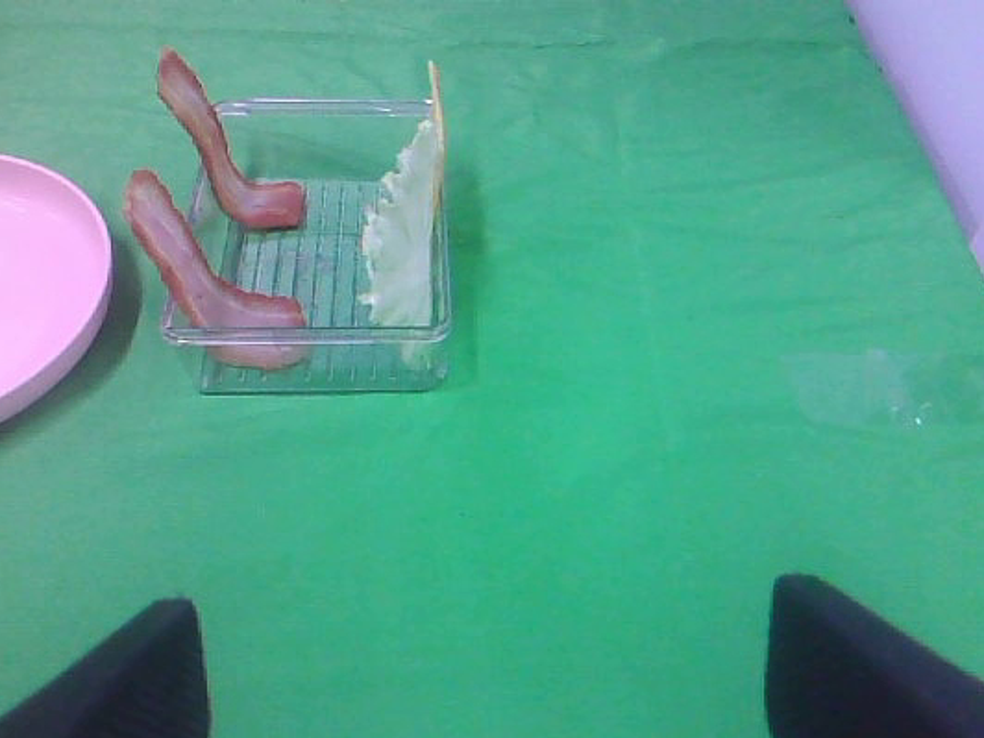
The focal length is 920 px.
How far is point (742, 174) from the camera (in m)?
0.586
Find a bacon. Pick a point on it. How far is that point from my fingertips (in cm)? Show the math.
Where the fingertips would meet: pixel (474, 650), depth: about 12.0 cm
Bacon: pixel (258, 204), depth: about 53.2 cm
Ahead = object depth - fingertip depth = 53.2 - 12.0 = 41.2 cm
Right of the fingertips: about -12.3 cm
Down from the fingertips: about -14.9 cm
Total distance = sqrt(ahead^2 + right^2 + down^2) = sqrt(41.2^2 + (-12.3)^2 + (-14.9)^2) = 45.5 cm
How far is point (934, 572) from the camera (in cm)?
40.8
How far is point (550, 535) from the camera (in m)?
0.412
